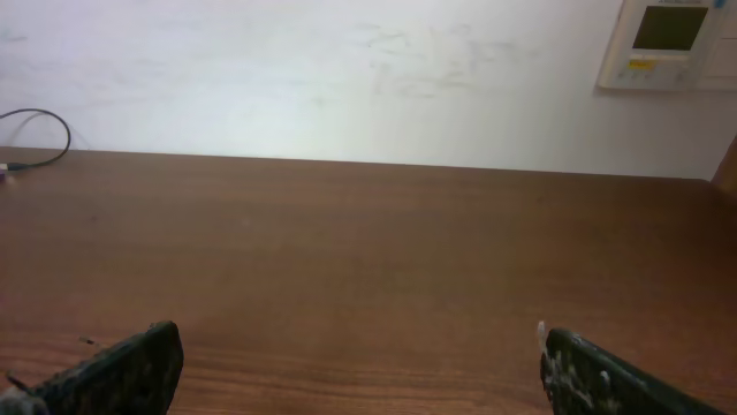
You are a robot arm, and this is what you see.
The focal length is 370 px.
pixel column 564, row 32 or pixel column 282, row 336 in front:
pixel column 282, row 336
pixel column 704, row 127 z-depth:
57.4 cm
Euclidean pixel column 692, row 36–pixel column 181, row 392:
72.4 cm
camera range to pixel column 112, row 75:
57.1 cm
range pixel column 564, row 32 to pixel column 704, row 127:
28.0 cm
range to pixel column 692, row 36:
50.6 cm
